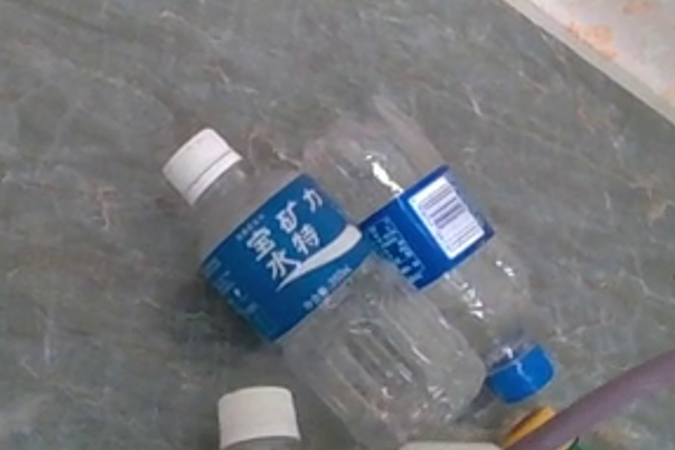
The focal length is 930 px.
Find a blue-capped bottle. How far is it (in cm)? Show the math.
Location: (445, 265)
Endpoints: (339, 119), (551, 374)
Size in pixels = sqrt((551 - 339)^2 + (374 - 119)^2) = 332 px
True size ≈ 15.7 cm
Distance from the camera = focal length * true size / size in pixels = 930 * 15.7 / 332 = 44.0 cm
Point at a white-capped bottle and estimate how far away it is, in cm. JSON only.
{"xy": [273, 260], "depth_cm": 37.7}
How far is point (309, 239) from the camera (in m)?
0.38
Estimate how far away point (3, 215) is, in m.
0.40
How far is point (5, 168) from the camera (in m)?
0.41
